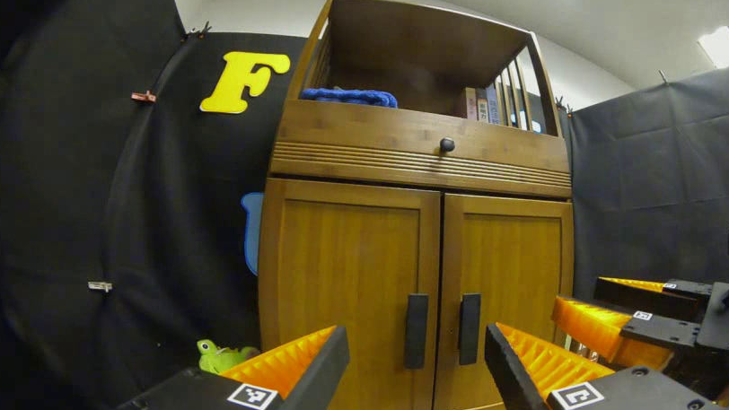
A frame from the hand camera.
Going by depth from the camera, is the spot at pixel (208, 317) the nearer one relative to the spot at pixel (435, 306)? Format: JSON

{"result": false}

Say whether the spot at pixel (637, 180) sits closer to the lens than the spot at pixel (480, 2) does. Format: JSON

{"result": true}

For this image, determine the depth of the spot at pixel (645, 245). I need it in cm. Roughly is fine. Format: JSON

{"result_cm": 72}

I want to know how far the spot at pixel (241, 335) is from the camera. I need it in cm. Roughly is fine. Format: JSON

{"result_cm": 78}

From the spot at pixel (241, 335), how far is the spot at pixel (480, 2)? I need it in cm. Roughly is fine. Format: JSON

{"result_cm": 271}

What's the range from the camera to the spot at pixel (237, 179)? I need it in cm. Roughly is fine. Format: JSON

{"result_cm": 85}

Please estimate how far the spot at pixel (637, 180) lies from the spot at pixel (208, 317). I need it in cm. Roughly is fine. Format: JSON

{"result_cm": 173}

